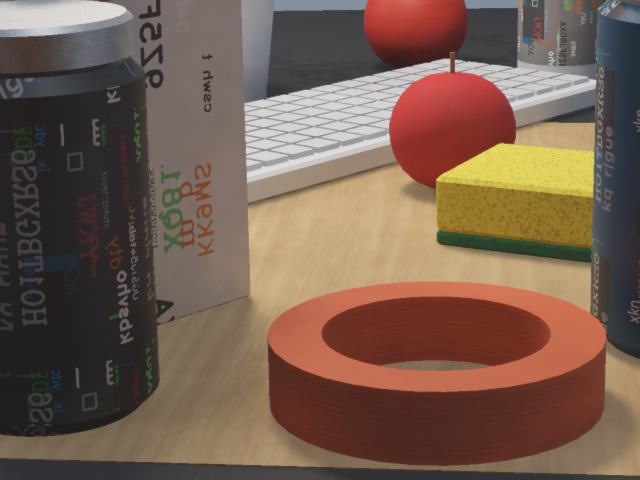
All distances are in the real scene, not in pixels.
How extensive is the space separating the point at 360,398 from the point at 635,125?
0.14 m

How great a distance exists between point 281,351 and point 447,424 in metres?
0.07

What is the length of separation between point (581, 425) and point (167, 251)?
186 millimetres

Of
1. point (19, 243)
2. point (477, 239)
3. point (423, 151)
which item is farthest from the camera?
point (423, 151)

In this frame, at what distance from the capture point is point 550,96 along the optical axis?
99.7 centimetres

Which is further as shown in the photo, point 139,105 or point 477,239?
point 477,239

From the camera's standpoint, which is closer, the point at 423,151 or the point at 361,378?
the point at 361,378

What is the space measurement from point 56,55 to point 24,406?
0.366 feet

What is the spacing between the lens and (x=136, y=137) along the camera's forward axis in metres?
0.54

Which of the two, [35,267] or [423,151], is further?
[423,151]

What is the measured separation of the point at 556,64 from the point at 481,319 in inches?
20.46

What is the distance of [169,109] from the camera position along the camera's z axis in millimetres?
634

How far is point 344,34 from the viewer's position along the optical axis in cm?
132.6

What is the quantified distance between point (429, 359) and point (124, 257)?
0.417 feet

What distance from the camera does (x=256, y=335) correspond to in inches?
25.09

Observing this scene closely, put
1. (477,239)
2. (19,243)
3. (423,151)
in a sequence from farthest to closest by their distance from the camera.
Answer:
(423,151) → (477,239) → (19,243)

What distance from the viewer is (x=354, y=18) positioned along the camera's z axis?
140.6 cm

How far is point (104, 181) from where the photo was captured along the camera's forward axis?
1.730 feet

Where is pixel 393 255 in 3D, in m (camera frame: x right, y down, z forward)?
(0.032, 0.007, 0.735)

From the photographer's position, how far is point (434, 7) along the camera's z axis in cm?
113.1

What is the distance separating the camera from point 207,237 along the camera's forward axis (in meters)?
0.66

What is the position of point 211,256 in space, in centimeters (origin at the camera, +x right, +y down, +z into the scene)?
(-4.2, 0.6, 66.4)

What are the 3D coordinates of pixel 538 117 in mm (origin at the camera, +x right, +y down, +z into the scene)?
(127, -71, 988)
